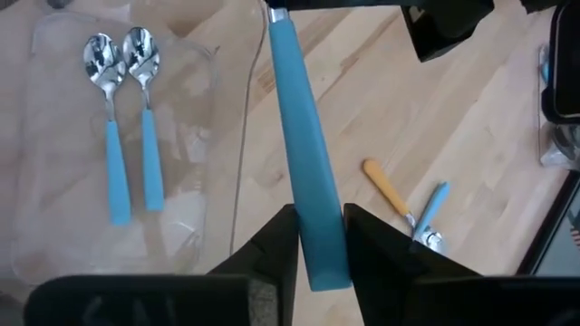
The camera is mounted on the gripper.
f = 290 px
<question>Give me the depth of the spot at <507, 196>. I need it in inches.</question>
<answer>~20.2 in</answer>
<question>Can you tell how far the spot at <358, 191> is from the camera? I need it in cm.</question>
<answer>~37.2 cm</answer>
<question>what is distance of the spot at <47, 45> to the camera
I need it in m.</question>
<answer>~0.236 m</answer>
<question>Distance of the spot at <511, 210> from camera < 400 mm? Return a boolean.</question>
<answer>False</answer>
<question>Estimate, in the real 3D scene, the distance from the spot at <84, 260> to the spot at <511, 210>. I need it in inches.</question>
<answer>~24.9 in</answer>
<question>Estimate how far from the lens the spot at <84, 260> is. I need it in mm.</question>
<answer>~248 mm</answer>
